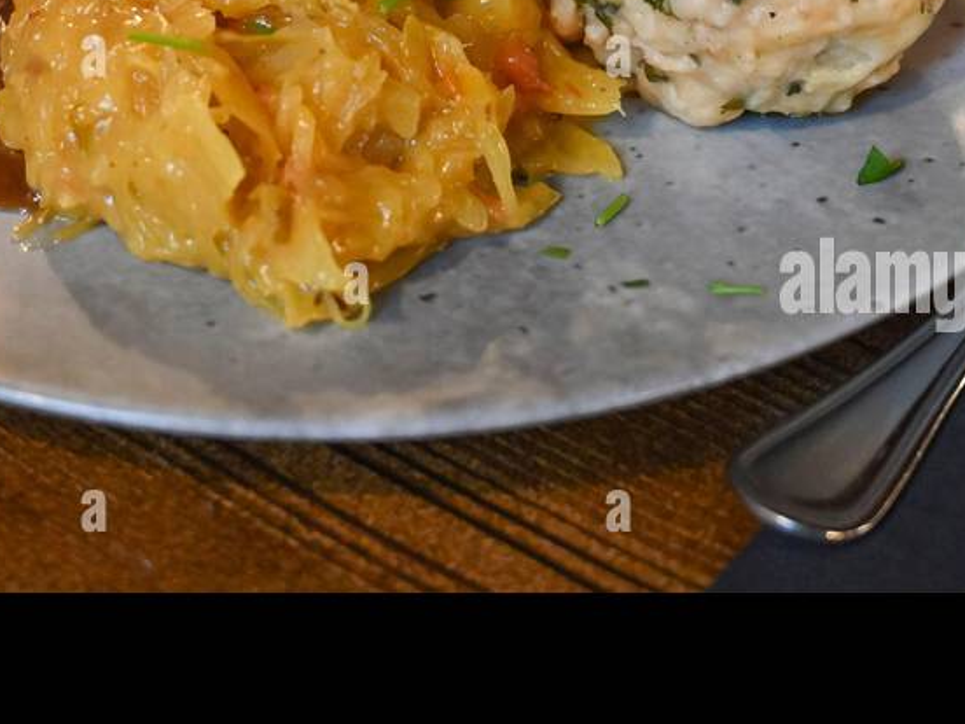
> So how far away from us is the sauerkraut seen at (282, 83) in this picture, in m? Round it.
0.48
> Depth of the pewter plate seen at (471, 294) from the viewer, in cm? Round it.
46
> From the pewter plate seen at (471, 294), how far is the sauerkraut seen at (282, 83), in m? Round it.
0.05
